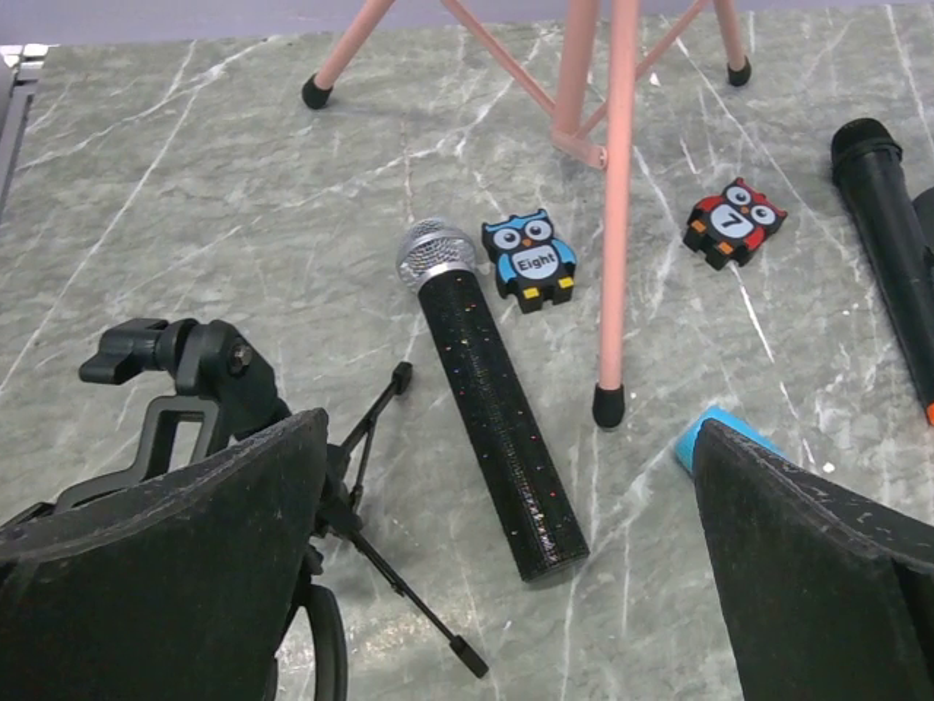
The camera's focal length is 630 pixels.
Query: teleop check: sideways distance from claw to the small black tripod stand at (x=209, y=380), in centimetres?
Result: About 11cm to the left.
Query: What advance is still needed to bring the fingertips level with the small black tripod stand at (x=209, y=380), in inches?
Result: 2in from the fingertips.
